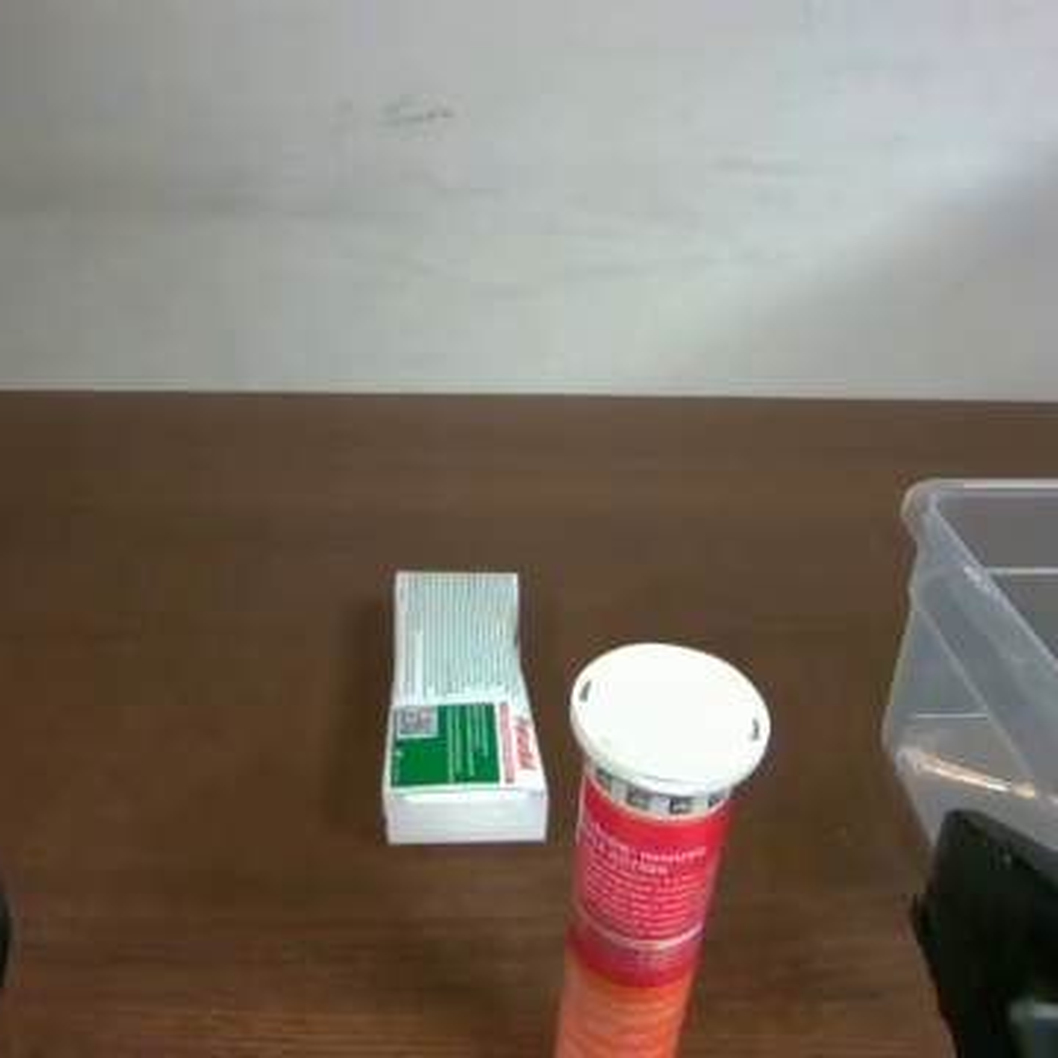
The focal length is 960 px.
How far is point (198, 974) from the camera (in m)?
0.269
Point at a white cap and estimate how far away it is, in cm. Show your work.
Position in the image: (668, 706)
Endpoints: (573, 687), (763, 751)
Size in pixels = sqrt((763 - 573)^2 + (751 - 687)^2) = 200 px
Actual size: about 3.3 cm
Distance = focal length * actual size / size in pixels = 960 * 3.3 / 200 = 15.8 cm
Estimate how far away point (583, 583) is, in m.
0.438
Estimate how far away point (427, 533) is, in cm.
47.5
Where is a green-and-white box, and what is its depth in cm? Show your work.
Position in the image: (465, 783)
Endpoints: (392, 708), (527, 708)
Size in pixels = 527 - 392 = 135 px
Actual size: about 4.5 cm
Distance = focal length * actual size / size in pixels = 960 * 4.5 / 135 = 32.0 cm
